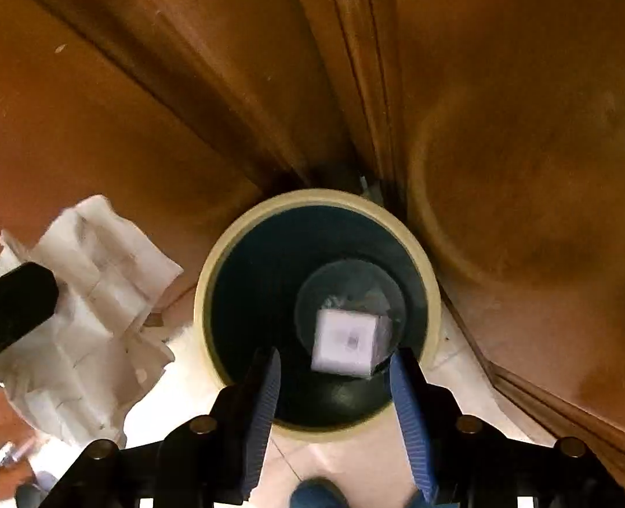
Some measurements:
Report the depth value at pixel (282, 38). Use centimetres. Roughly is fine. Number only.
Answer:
26
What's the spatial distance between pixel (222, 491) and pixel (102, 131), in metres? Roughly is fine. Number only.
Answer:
0.27
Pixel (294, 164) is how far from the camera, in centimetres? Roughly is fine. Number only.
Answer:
45
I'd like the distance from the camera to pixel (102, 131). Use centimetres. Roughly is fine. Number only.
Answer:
24
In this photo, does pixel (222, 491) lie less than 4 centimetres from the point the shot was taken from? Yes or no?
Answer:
No
